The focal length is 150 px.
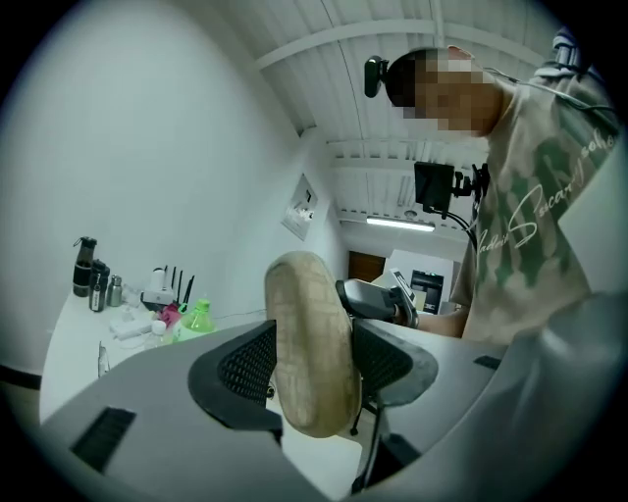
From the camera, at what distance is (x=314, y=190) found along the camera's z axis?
170.5 cm

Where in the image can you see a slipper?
(309, 342)

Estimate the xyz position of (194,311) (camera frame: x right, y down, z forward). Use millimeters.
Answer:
(-276, 142, 276)

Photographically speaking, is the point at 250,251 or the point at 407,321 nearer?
the point at 407,321

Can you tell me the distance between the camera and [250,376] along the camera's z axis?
71 millimetres

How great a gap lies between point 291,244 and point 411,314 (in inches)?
55.17

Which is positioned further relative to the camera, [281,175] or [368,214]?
[368,214]

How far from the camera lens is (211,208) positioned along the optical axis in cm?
85.8

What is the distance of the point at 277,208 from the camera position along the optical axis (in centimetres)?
129.9

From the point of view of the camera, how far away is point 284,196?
131.6 cm

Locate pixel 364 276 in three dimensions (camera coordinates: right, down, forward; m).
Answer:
(1.767, 0.929, 4.953)

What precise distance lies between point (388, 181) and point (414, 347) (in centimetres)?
256.8

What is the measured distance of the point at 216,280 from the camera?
3.079 ft

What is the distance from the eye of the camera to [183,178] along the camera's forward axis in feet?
2.136

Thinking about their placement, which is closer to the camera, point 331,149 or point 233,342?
point 233,342

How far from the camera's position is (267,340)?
95 mm

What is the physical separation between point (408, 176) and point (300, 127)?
1.627 metres

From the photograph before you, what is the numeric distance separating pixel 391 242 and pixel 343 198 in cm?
166.6
